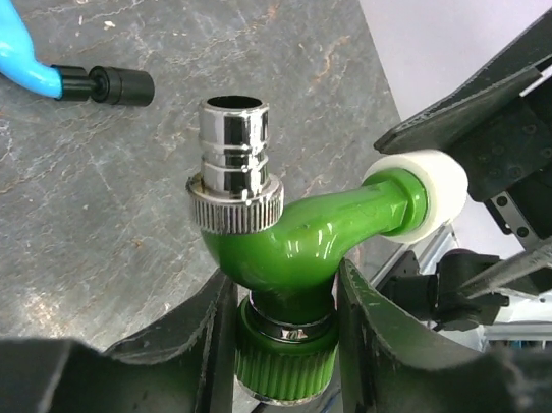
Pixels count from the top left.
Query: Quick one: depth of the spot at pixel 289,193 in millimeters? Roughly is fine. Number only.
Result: 451
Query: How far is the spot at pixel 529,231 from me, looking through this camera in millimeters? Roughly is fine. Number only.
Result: 211
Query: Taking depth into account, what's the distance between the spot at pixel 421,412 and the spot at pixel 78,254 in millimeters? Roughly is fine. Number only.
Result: 274
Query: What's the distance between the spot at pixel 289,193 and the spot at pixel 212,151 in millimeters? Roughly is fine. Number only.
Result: 355
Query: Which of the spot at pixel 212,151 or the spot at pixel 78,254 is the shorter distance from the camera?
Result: spot at pixel 212,151
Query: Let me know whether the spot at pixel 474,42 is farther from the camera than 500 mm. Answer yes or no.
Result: Yes
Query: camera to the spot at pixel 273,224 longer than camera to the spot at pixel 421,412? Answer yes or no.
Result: Yes
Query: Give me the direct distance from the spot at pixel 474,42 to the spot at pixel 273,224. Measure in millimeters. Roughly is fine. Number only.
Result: 683
